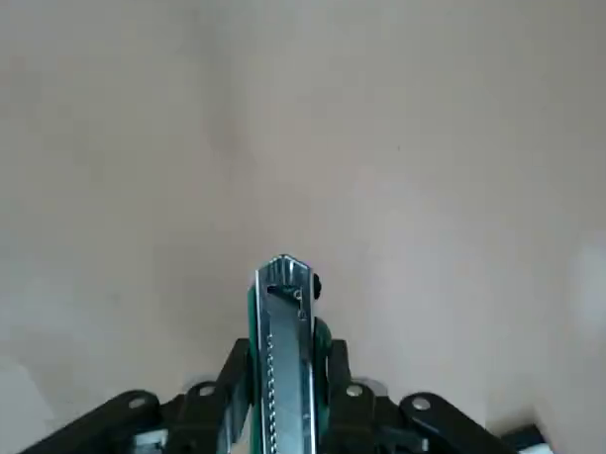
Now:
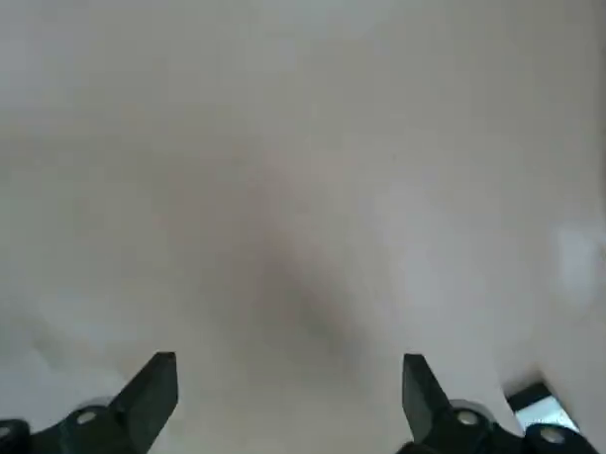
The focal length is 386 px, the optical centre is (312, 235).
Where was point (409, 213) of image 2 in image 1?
[405, 197]
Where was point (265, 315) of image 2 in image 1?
[210, 303]
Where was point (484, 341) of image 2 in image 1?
[472, 366]
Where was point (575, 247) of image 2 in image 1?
[598, 267]
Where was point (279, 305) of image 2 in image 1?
[229, 293]
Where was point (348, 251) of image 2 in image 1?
[322, 236]
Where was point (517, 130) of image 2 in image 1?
[556, 108]
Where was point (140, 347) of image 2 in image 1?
[47, 325]
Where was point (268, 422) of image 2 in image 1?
hidden
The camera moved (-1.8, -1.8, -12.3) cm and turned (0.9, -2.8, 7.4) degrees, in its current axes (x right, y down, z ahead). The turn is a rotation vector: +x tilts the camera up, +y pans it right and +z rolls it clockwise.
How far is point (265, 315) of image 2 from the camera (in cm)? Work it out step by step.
Same point in image 1: (210, 303)
Lens distortion: small
Without the rotation = (210, 303) rotated by (-0.9, 2.8, -7.4) degrees = (239, 320)
Shift in x = 239 - 265 = -26 px
Pixels from centre = 239 - 312 = -73 px
Depth = (focal length × move right - pixels from centre × move ahead) / shift = (386 × (-1.8) - (-73) × (-12.3)) / (-26) = (-694.8 - 897.9) / (-26) = -1592.7 / (-26) = 61.3 cm
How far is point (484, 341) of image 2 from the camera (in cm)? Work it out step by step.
Same point in image 1: (472, 366)
Lens distortion: small
Without the rotation = (472, 366) rotated by (-0.9, 2.8, -7.4) degrees = (512, 352)
Shift in x = 512 - 484 = 28 px
Pixels from centre = 512 - 312 = 200 px
Depth = (focal length × move right - pixels from centre × move ahead) / shift = (386 × (-1.8) - 200 × (-12.3)) / 28 = (-694.8 - (-2460)) / 28 = 1765.2 / 28 = 63.0 cm
